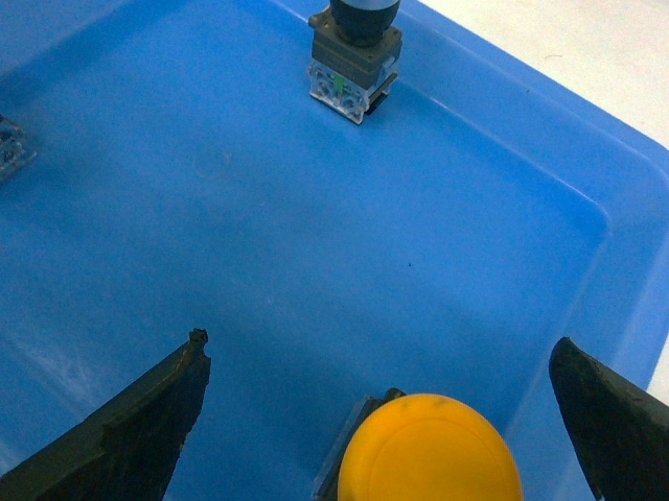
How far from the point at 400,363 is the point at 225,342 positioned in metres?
0.069

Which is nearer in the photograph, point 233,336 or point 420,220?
point 233,336

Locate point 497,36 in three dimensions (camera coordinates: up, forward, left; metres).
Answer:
(0.139, 0.255, -0.095)

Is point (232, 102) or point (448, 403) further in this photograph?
point (232, 102)

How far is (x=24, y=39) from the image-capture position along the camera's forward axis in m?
0.204

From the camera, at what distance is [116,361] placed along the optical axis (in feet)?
0.511

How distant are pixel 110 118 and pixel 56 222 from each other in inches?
2.28

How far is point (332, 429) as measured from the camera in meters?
0.155

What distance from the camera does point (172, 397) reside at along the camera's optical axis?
0.085 m

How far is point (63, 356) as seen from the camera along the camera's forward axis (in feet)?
0.505

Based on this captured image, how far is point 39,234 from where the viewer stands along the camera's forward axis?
17.2cm

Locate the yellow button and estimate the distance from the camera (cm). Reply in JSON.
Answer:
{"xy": [429, 452], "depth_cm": 8.0}

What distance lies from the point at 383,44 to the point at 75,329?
17.1cm

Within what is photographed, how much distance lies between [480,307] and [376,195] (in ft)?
0.225

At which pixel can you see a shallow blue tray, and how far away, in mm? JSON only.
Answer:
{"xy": [262, 209], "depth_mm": 187}

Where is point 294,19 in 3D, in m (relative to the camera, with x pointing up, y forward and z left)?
(0.139, 0.238, 0.027)

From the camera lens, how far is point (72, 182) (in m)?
0.183

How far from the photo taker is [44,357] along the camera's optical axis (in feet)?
0.500

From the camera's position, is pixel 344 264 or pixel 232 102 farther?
pixel 232 102
